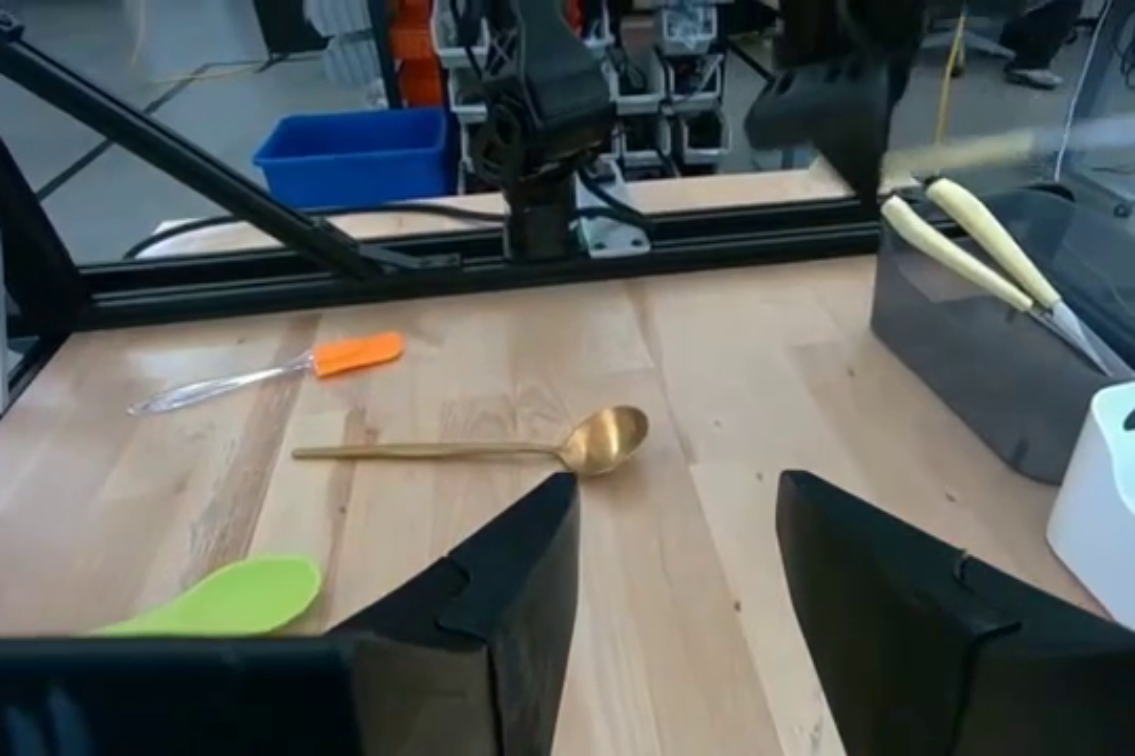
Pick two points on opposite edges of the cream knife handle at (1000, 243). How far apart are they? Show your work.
Real size: about 10.5 cm
Endpoints: (937, 181), (1058, 300)
Size in pixels = sqrt((1058 - 937)^2 + (300 - 181)^2) = 170 px
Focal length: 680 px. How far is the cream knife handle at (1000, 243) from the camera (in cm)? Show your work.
Distance = focal length * real size / size in pixels = 680 * 10.5 / 170 = 42.0 cm
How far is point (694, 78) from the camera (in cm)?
206.7
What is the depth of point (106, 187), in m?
2.63
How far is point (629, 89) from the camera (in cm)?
207.0
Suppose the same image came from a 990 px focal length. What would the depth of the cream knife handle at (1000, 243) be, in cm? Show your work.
Distance = focal length * real size / size in pixels = 990 * 10.5 / 170 = 61.1 cm
